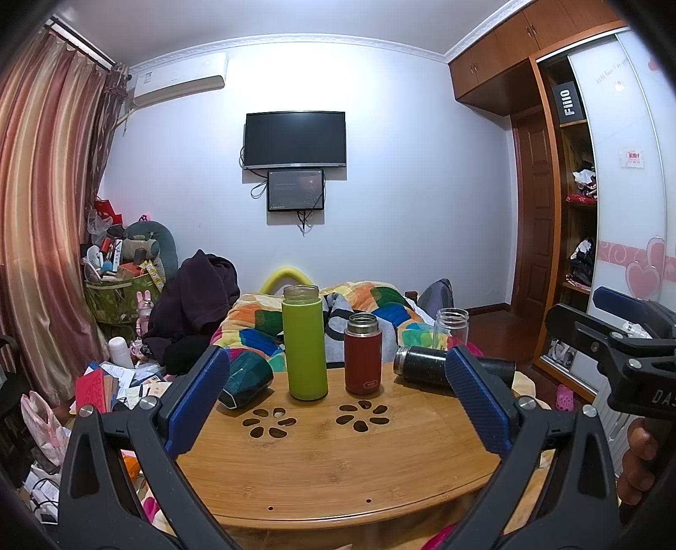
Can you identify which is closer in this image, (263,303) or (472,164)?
(263,303)

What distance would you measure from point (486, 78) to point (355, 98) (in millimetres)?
1091

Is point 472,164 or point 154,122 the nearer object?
point 154,122

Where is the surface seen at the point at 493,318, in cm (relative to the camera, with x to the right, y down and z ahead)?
(150.0, 44.0, 216.8)

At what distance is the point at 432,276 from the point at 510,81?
1.803 meters

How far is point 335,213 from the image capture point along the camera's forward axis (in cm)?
187.6

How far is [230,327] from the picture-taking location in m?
0.839

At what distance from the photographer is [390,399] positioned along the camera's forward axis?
375 millimetres

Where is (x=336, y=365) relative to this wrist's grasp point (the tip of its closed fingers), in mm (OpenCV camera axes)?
(-3, 181, 451)

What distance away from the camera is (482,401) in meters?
0.074

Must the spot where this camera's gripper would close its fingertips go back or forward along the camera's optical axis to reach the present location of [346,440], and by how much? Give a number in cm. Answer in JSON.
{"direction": "forward", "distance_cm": 15.3}

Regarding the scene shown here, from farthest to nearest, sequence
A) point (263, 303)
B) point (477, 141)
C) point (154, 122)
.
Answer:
point (477, 141), point (154, 122), point (263, 303)

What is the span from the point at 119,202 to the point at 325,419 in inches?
90.58

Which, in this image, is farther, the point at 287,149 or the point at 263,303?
the point at 287,149

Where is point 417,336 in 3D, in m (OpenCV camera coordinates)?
(0.244, 0.197, 0.764)

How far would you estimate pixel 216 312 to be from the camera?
93.4 cm

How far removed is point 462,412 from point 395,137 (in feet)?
6.551

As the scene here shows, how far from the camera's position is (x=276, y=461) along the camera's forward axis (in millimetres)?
242

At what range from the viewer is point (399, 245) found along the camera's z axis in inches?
78.97

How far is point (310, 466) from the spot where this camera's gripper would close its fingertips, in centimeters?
21.8

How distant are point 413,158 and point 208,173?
1595mm

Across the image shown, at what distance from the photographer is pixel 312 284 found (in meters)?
1.949

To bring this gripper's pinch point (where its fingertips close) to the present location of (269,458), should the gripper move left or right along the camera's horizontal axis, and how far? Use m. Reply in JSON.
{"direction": "left", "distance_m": 0.082}

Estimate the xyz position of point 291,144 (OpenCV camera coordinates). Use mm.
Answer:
(-330, -909, 1661)

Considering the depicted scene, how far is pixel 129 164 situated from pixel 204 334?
176.8 centimetres

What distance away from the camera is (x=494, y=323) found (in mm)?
2065

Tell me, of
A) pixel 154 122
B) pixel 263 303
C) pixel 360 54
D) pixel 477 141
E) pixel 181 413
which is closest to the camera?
pixel 181 413
